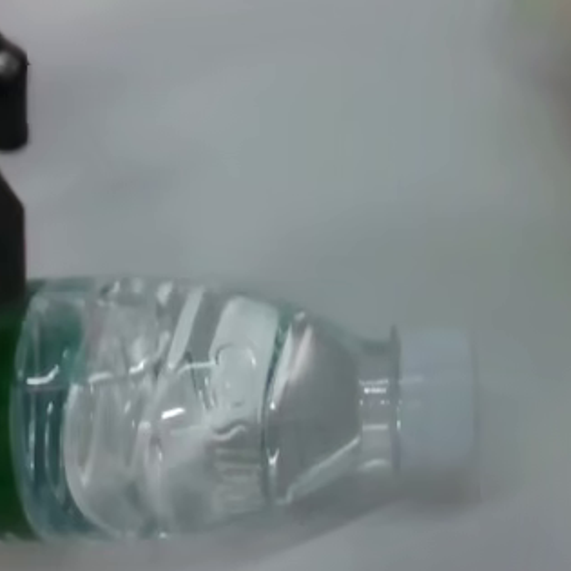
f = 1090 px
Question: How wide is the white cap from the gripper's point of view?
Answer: roughly 1.7 centimetres

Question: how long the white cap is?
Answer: roughly 3.3 centimetres

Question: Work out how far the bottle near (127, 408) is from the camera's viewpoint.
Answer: roughly 23.3 centimetres

